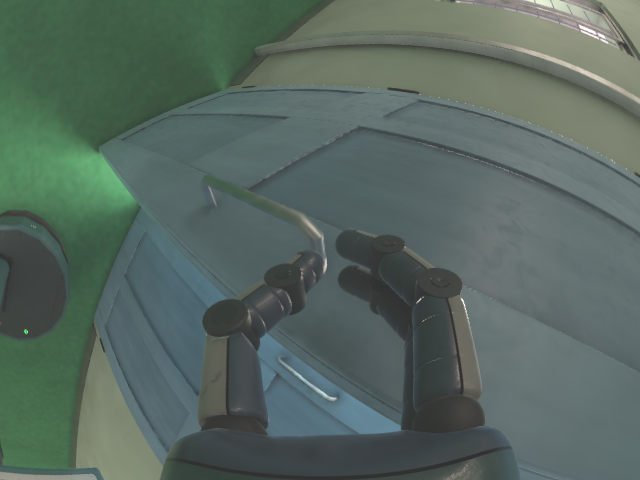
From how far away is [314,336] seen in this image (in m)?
0.133

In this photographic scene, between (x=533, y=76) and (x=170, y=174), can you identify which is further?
(x=533, y=76)

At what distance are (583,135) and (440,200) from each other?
648 millimetres

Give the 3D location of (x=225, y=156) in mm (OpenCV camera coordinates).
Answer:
(-139, -123, 347)

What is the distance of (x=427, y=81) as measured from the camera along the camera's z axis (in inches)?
25.12

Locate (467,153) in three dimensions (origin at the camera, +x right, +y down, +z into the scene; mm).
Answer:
(203, -119, 298)

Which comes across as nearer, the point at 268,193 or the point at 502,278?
the point at 502,278

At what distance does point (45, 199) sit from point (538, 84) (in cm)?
188.3

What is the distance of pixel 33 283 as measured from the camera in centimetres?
52.4

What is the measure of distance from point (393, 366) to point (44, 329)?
1.329 meters

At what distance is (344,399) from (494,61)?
41.70 inches

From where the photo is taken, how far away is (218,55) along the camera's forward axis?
1028mm

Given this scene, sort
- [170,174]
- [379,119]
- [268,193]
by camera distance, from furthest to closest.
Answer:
[379,119], [170,174], [268,193]

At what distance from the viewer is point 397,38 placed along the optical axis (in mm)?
730

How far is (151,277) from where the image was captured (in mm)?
817

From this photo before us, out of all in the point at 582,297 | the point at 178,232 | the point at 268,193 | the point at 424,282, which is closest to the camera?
the point at 424,282

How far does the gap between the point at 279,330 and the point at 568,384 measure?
7.23 inches

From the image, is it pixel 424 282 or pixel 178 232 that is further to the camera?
pixel 178 232

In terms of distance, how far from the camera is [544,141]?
0.371 m

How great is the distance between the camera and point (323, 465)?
0.092 ft

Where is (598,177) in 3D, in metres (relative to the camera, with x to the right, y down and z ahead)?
(0.519, -0.117, 0.261)

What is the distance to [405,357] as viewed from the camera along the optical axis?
77 millimetres

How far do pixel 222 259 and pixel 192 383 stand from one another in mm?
620
